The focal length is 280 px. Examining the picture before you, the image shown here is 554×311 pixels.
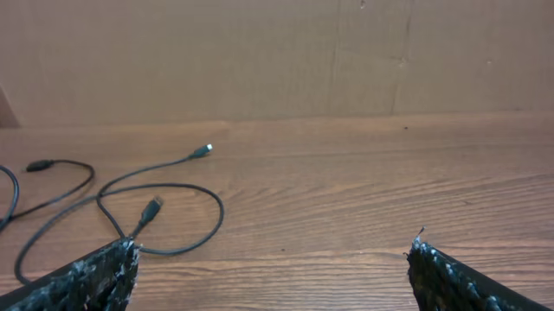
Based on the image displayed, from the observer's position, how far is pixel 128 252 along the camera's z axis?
0.296 feet

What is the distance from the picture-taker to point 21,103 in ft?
1.871

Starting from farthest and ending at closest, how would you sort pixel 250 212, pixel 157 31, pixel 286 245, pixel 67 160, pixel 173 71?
1. pixel 173 71
2. pixel 157 31
3. pixel 67 160
4. pixel 250 212
5. pixel 286 245

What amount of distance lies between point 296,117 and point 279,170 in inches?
8.30

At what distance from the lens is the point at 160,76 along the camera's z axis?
0.566 metres

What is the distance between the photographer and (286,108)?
0.616 m

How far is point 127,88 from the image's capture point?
0.572 m

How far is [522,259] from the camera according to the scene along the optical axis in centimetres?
29.3

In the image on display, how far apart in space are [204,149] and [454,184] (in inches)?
15.40

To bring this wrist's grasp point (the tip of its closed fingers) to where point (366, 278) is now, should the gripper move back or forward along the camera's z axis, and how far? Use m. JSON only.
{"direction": "forward", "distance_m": 0.180}

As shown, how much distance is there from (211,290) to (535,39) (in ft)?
2.538

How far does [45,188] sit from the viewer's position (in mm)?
404

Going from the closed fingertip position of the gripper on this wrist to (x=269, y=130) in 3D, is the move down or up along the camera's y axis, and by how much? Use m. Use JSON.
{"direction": "up", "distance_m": 0.084}

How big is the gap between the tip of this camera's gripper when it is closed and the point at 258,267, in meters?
0.209

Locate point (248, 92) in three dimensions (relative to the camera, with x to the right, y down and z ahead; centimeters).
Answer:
(-6.1, -13.5, 59.4)

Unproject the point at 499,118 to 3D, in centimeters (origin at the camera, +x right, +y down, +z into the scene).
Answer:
(48.5, -8.2, 61.0)

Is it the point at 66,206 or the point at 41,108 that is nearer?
the point at 66,206

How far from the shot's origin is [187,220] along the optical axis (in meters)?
0.347

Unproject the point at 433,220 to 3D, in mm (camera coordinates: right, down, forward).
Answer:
(190, 79, 342)

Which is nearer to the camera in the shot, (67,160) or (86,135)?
(67,160)

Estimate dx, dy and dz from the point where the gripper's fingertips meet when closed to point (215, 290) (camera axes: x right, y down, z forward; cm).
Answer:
(-5.8, 9.4, 17.0)

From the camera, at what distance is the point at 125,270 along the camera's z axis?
0.089 metres

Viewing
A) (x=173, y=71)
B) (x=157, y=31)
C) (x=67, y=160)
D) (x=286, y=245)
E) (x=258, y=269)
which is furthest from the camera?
(x=173, y=71)

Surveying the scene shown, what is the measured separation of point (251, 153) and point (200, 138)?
118 mm

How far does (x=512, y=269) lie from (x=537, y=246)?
0.184 feet

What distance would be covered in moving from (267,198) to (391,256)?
0.168 m
